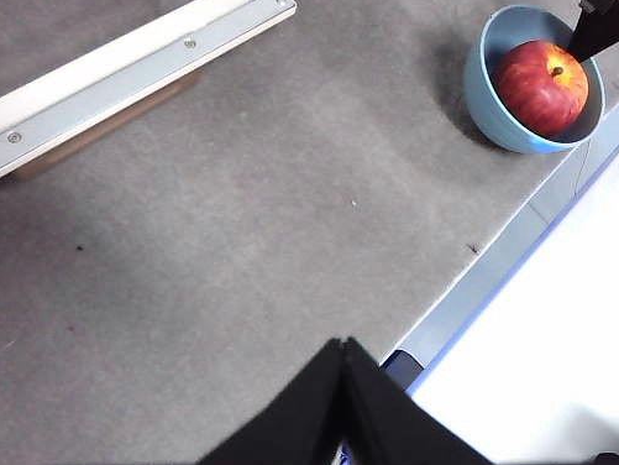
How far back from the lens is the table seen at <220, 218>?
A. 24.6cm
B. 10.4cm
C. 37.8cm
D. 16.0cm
C
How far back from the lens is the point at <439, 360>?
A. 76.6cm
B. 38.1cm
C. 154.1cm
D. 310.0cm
B
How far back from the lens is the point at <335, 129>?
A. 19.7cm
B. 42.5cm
B
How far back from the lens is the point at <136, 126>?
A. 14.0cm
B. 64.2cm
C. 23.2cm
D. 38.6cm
D
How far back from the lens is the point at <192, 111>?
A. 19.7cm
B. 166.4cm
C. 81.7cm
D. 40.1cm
D
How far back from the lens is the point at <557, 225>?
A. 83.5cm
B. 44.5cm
B
